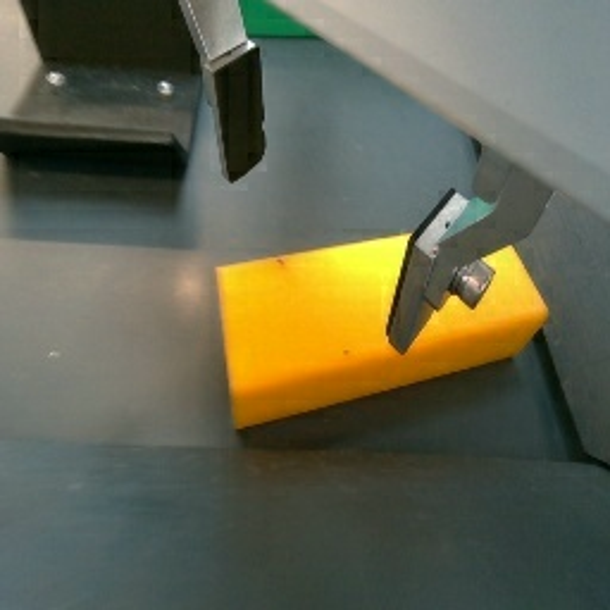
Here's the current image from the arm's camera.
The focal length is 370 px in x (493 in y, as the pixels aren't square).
Prompt: how far is pixel (36, 301) from pixel (208, 284) in real life
Round it.
Response: Estimated: 9 cm.

Prompt: Along the viewing direction, how far away is pixel (36, 265)? Round it.
Response: It's 20 cm away.

Prompt: Which lies at the greater depth: pixel (137, 413) or pixel (77, 115)?
Response: I'd go with pixel (77, 115).

Prompt: please estimate depth for pixel (394, 265)
Round it.
Response: It's about 18 cm away.

Prompt: Is pixel (141, 32) out past 20 cm from the camera?
Response: Yes.

Prompt: Tell me how far into the scene pixel (208, 284) sits, measured from the camera. Round it.
Response: The depth is 20 cm.

